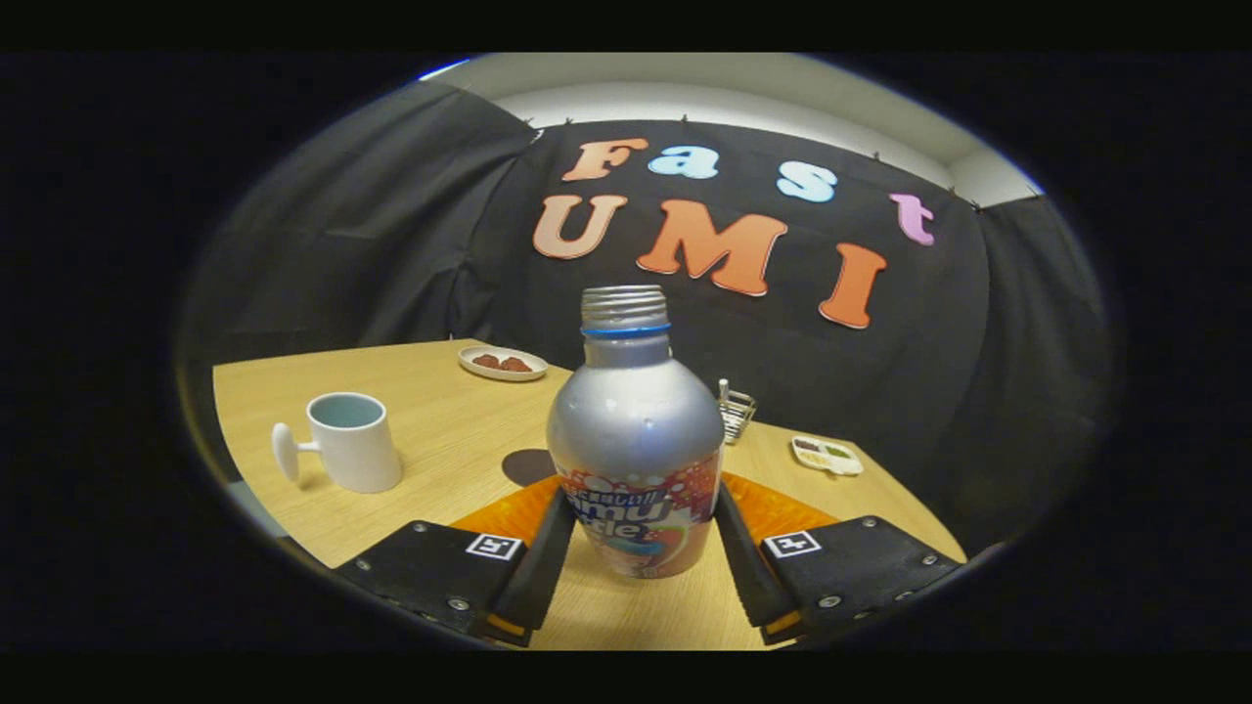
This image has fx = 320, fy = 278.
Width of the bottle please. 60 mm.
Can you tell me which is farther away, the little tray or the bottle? The little tray.
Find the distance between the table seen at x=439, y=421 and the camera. 401 mm.
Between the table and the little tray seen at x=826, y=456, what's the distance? 761 mm.
